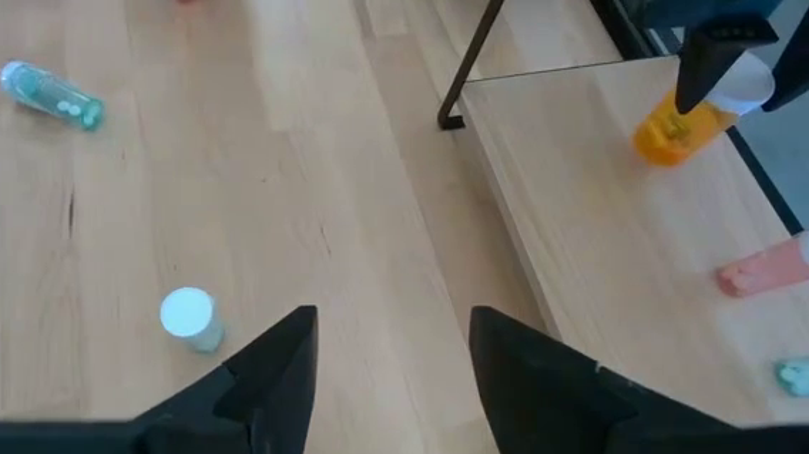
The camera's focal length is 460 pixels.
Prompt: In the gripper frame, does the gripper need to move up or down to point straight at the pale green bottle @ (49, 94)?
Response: up

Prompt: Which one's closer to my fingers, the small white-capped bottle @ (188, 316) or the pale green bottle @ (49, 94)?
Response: small white-capped bottle

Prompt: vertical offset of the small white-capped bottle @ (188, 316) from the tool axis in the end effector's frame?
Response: 5.7 cm down

